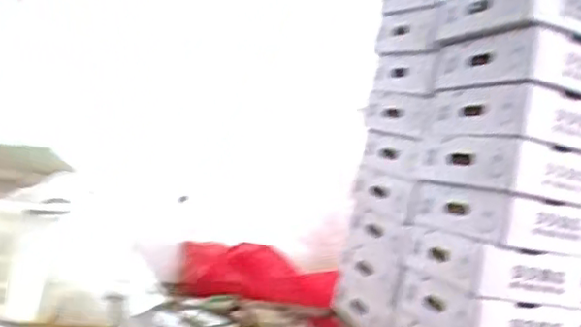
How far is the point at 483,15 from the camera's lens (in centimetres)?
96.9

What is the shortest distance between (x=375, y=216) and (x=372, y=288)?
14.8cm

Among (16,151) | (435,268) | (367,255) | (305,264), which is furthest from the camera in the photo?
(305,264)

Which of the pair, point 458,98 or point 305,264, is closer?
point 458,98

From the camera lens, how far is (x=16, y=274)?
1.079 metres

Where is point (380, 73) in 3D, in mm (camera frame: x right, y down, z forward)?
(186, -185, 1227)

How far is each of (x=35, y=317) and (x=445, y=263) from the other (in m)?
0.753

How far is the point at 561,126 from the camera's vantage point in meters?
0.915

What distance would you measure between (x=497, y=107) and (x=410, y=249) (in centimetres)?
32.4

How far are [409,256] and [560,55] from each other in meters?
0.445

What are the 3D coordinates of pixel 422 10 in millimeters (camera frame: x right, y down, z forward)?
(265, -307, 1196)

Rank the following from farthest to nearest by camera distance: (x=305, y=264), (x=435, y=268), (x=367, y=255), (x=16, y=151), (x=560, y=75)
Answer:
(x=305, y=264), (x=16, y=151), (x=367, y=255), (x=435, y=268), (x=560, y=75)

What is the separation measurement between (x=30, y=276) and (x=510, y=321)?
832mm

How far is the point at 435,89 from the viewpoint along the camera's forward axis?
109.1cm

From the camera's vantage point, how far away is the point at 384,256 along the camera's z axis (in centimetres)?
118.0

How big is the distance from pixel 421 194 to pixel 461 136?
0.144m

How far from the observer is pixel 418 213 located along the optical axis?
3.646ft

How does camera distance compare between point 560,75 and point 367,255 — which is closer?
point 560,75

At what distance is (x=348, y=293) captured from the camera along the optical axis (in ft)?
4.143

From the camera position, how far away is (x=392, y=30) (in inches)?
48.37

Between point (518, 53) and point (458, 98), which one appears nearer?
point (518, 53)

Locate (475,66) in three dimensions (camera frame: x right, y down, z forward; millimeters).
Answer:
(302, -158, 968)

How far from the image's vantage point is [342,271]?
126.4 centimetres
